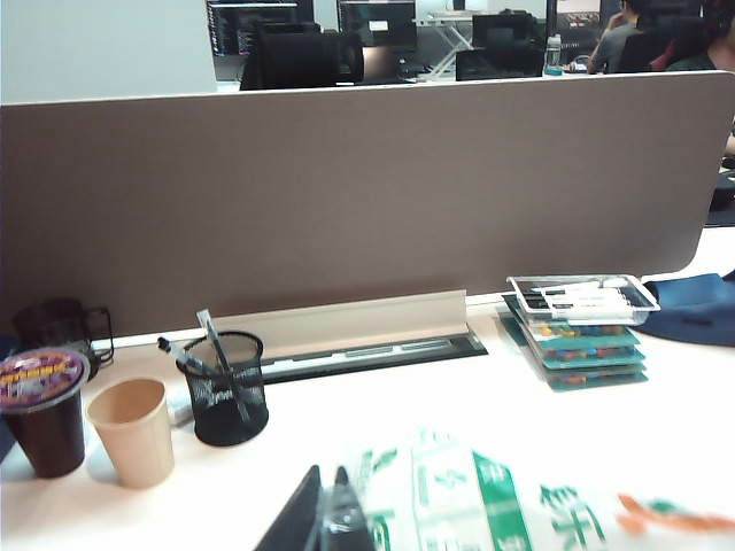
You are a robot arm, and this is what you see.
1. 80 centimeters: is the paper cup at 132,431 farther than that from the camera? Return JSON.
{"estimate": false}
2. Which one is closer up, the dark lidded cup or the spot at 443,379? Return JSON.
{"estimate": "dark lidded cup"}
